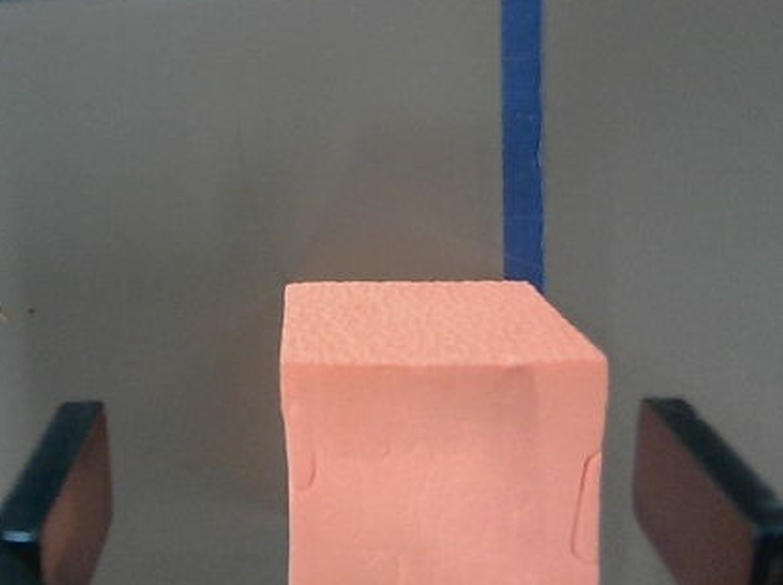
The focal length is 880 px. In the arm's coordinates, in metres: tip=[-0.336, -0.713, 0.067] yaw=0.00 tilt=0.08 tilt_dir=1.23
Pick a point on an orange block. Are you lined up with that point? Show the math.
Orange block: pixel (444, 404)
Where the gripper would land: (369, 421)
Offset right in the picture ≈ 0.014 m
Offset up in the picture ≈ 0.003 m
Picture right, in the arm's axes = (cos(yaw), sin(yaw)) = (cos(0.00), sin(0.00)) = (1.000, 0.000)
Picture up, in the arm's axes = (-sin(yaw), cos(yaw)) = (0.000, 1.000)
Move = offset right * picture right + offset up * picture up = 0.014 * (1.000, 0.000) + 0.003 * (0.000, 1.000) = (0.014, 0.003) m
New position = tip + move = (-0.336, -0.713) + (0.014, 0.003) = (-0.322, -0.710) m
Length of the move = sqrt(0.014^2 + 0.003^2) = 0.014 m
Lined up (within 0.02 m)? 0.014 < 0.02, so yes
